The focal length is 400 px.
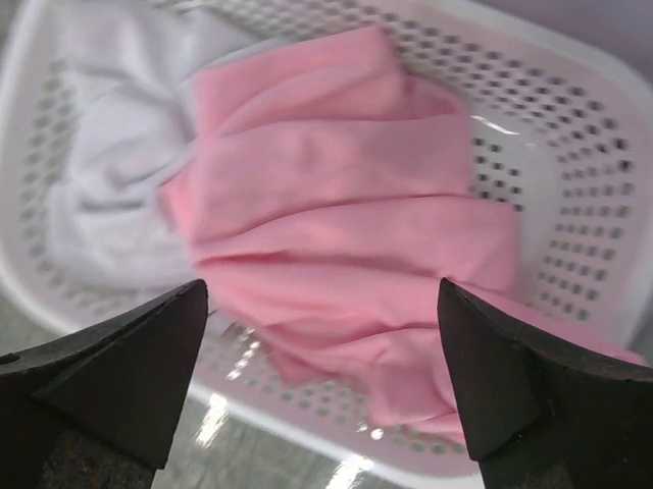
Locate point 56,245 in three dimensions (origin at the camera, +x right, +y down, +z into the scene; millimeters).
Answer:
(-177, 1, 253)

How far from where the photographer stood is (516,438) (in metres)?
0.08

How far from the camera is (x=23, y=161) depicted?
0.24m

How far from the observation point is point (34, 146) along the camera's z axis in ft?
0.80

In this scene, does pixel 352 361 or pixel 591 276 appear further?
pixel 352 361

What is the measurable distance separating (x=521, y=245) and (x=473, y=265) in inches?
1.49

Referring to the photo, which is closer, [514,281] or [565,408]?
[565,408]

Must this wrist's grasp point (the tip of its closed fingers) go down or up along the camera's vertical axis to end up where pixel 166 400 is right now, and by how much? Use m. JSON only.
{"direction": "down", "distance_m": 0.027}

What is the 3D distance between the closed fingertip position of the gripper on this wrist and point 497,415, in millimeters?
74

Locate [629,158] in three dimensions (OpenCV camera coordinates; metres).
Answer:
(0.145, -0.042, 0.196)

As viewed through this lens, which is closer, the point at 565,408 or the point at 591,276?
the point at 565,408

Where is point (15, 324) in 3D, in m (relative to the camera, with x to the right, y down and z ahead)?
(-0.271, 0.070, 0.336)

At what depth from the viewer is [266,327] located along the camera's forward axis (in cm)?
25.3

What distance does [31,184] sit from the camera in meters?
0.25

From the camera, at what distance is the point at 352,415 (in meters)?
0.23

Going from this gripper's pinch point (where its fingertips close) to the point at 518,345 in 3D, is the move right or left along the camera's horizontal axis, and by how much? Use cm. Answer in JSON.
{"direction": "right", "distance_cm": 4.5}

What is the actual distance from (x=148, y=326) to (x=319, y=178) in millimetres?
149

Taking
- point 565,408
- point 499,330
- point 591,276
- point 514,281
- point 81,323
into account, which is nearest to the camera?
point 565,408

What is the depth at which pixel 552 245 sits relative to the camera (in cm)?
25.4

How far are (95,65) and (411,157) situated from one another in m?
0.20

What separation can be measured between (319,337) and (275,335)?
0.03 metres

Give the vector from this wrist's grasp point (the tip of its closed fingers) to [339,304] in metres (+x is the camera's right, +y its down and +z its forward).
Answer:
(0.008, 0.019, 0.098)

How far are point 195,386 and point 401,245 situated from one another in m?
0.15

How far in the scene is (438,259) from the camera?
0.26 metres

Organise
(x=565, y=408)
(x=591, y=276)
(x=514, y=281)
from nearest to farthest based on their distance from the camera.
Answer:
(x=565, y=408)
(x=591, y=276)
(x=514, y=281)

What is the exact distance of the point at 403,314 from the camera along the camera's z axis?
25.7 centimetres

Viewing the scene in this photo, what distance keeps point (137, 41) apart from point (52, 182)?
0.344ft
